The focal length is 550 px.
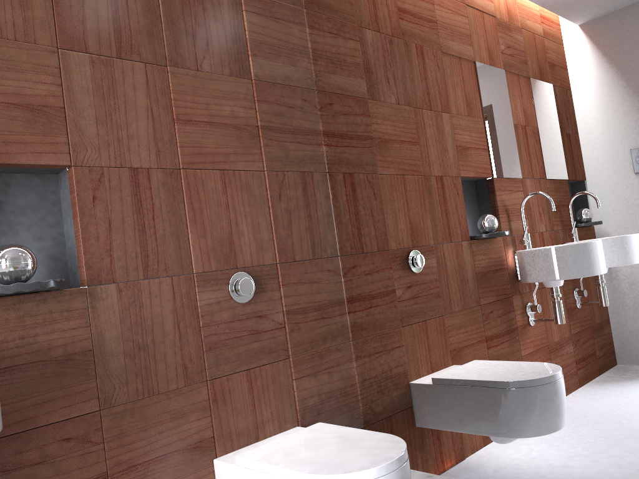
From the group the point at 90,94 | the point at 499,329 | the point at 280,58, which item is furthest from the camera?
the point at 280,58

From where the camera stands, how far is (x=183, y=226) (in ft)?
5.40

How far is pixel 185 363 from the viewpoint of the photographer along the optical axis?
1.59m

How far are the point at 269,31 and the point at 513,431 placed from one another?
1540 mm

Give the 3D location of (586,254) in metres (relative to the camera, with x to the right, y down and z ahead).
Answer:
(0.68, 0.04, 1.42)

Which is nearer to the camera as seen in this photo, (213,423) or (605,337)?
(605,337)

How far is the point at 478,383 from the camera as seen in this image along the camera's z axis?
1668 mm

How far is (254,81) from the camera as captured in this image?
189cm

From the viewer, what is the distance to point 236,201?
179cm

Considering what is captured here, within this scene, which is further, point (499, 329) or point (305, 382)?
point (305, 382)

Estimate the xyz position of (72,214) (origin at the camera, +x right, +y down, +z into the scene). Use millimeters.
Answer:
(-655, -65, 1468)

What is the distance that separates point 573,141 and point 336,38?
0.96 m

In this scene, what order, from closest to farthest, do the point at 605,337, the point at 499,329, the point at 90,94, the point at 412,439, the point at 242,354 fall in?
the point at 605,337, the point at 90,94, the point at 499,329, the point at 242,354, the point at 412,439

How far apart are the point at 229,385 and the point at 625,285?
1.12 meters

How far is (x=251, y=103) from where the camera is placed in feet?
6.17

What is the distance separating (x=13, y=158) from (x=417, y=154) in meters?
1.15

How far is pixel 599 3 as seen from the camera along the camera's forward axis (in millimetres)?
1358

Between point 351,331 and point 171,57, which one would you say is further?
point 351,331

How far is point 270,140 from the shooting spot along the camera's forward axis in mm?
1906

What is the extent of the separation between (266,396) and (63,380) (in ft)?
2.06

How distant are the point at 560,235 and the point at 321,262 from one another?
827 millimetres

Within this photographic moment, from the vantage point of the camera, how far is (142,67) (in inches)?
64.0

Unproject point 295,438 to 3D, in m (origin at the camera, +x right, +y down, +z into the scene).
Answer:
(-0.07, 0.58, 1.61)
